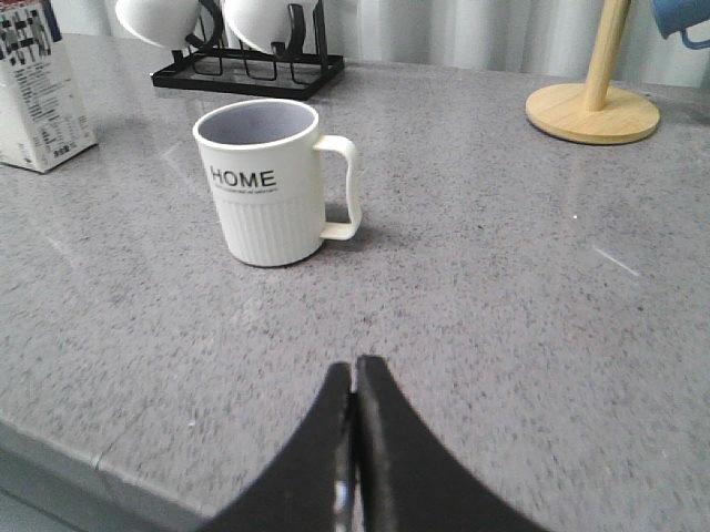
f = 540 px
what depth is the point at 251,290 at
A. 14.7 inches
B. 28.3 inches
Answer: A
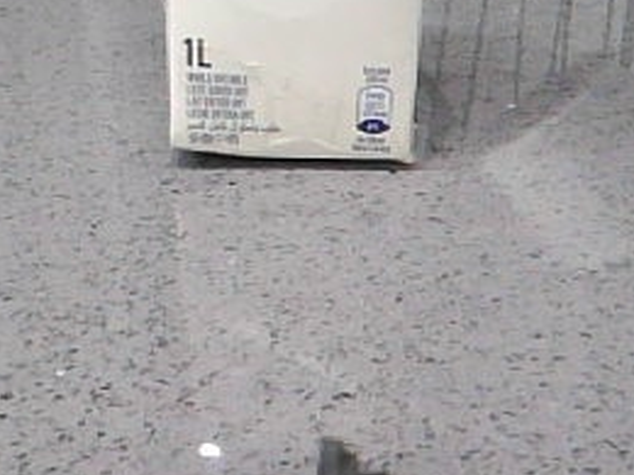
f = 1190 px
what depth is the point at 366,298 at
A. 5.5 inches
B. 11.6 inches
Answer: B
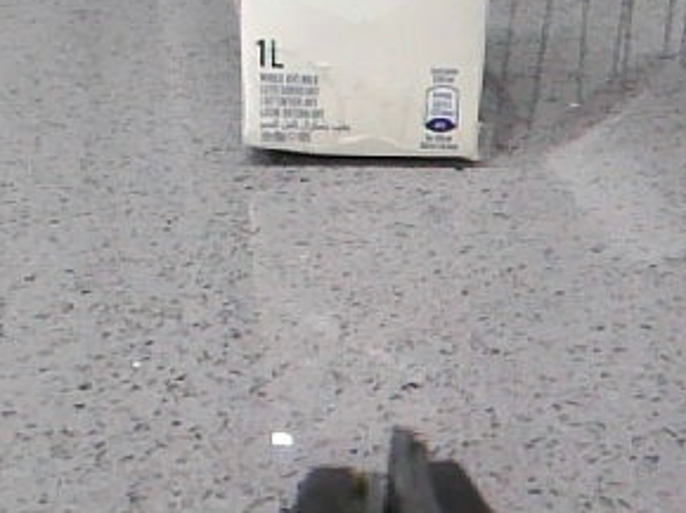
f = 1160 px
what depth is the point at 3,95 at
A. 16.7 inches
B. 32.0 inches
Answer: A
